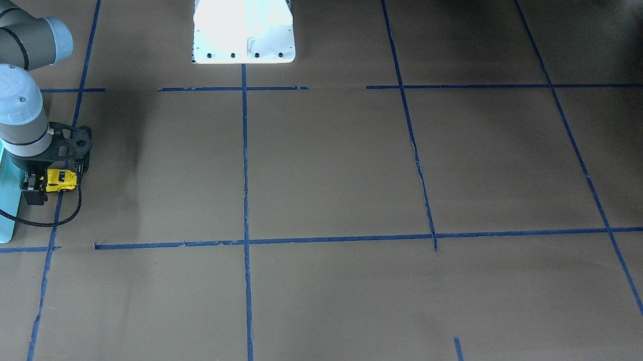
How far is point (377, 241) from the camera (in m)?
0.847
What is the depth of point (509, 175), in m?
0.924
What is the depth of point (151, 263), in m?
0.807
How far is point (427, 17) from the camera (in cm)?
112.4
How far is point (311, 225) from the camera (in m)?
0.853
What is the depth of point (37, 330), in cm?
75.0
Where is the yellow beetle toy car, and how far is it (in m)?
(58, 179), 0.840 m
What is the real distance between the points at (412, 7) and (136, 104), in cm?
80.8
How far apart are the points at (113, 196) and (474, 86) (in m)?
0.920
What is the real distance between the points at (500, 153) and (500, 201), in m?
0.130
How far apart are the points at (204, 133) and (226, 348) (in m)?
0.478
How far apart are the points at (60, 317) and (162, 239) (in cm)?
23.4
